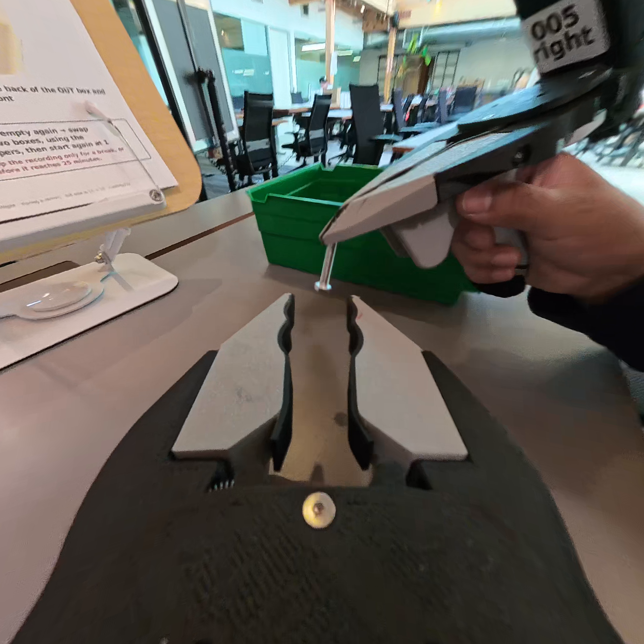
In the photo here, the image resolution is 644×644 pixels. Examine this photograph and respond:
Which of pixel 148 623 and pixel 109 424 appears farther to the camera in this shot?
pixel 109 424

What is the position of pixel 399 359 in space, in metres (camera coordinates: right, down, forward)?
(0.026, 0.012, 0.090)

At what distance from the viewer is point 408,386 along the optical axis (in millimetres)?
80

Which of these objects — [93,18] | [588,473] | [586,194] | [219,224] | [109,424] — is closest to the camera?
[586,194]

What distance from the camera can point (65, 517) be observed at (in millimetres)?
161

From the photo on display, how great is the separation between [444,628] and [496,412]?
0.215 meters

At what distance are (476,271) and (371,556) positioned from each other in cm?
20.4

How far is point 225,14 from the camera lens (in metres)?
4.940

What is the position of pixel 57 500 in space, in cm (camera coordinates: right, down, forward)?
(-16.5, 11.1, 16.8)

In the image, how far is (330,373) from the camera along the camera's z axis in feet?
0.805

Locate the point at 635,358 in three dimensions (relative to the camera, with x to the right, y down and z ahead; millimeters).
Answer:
(228, 26, 197)

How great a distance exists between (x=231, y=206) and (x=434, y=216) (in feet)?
1.922

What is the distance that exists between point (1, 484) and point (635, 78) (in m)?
0.434

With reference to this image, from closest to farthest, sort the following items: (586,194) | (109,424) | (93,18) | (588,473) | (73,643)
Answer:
(73,643)
(586,194)
(588,473)
(109,424)
(93,18)

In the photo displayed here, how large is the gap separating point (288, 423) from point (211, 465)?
0.93 inches

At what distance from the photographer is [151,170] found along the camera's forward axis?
0.914 feet

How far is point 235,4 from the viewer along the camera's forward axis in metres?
4.984

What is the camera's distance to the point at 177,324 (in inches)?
11.87

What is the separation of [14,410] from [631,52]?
1.484 feet

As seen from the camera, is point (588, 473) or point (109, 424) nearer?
point (588, 473)

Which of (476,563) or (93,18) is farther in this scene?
(93,18)

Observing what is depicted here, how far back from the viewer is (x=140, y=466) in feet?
0.198

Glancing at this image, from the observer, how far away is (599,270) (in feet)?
0.561
